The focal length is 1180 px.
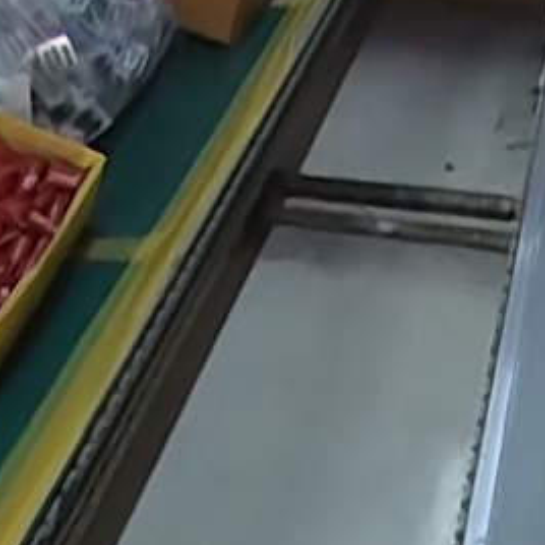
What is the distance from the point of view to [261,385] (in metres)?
0.770

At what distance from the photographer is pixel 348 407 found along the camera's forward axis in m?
0.767

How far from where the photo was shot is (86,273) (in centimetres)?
69.2

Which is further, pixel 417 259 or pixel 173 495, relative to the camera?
pixel 417 259

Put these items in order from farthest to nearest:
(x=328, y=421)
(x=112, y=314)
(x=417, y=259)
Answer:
1. (x=417, y=259)
2. (x=328, y=421)
3. (x=112, y=314)

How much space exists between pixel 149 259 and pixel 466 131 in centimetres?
44.3

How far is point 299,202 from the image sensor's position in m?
0.884

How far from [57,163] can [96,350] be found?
137 mm

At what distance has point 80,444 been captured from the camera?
0.582 metres

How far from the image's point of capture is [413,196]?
34.35 inches

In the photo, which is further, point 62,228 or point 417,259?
point 417,259

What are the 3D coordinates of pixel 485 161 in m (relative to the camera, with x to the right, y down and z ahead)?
(0.180, -0.094, 1.019)

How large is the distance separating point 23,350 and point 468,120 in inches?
21.44

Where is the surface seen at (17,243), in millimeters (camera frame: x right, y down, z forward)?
(-141, -16, 645)

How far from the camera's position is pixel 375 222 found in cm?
86.6

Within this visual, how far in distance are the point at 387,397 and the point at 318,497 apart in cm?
9.6

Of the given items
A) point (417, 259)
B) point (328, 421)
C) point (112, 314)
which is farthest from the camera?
point (417, 259)

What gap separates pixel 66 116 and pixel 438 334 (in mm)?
288

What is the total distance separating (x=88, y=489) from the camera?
1.922 feet

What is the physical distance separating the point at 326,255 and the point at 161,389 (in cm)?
22.5

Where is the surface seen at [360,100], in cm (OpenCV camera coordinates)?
(8.1, -15.8, 109.7)

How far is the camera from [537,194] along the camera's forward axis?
29.00 inches
